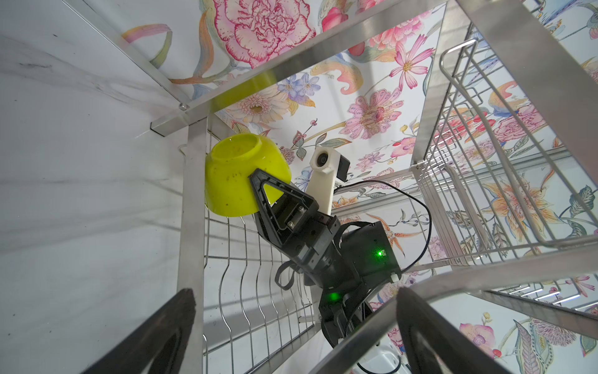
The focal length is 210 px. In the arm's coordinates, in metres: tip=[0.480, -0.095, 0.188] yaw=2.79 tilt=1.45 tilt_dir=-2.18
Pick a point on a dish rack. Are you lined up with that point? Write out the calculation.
Dish rack: pixel (515, 273)
Going straight down, the gripper lands at: (58, 348)
Offset right in the image ≈ 0.041 m
Offset up in the image ≈ 0.010 m
Image right, in the arm's axes = (cos(yaw), sin(yaw)) = (cos(2.79), sin(2.79)) = (-0.939, 0.344)
Image up, in the arm's axes = (-sin(yaw), cos(yaw)) = (-0.344, -0.939)
Move = offset right × image right + offset up × image up = 0.041 × (-0.939, 0.344) + 0.010 × (-0.344, -0.939) = (-0.042, 0.005) m
Goal = tip + move = (0.480, -0.095) + (-0.042, 0.005) = (0.438, -0.090) m
Distance to move = √((-0.042)² + 0.005²) = 0.042 m
Lined up (within 0.02 m)? 0.042 ≥ 0.02, so no
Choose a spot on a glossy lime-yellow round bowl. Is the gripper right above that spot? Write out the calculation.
Glossy lime-yellow round bowl: pixel (246, 152)
Going straight down, the gripper lands at: (58, 348)
Offset right in the image ≈ 0.009 m
Offset up in the image ≈ 0.156 m
Image right, in the arm's axes = (cos(yaw), sin(yaw)) = (cos(2.79), sin(2.79)) = (-0.939, 0.344)
Image up, in the arm's axes = (-sin(yaw), cos(yaw)) = (-0.344, -0.939)
Move = offset right × image right + offset up × image up = 0.009 × (-0.939, 0.344) + 0.156 × (-0.344, -0.939) = (-0.062, -0.143) m
Goal = tip + move = (0.480, -0.095) + (-0.062, -0.143) = (0.418, -0.238) m
Distance to move = √((-0.062)² + (-0.143)²) = 0.156 m
Lined up (within 0.02 m)? 0.156 ≥ 0.02, so no
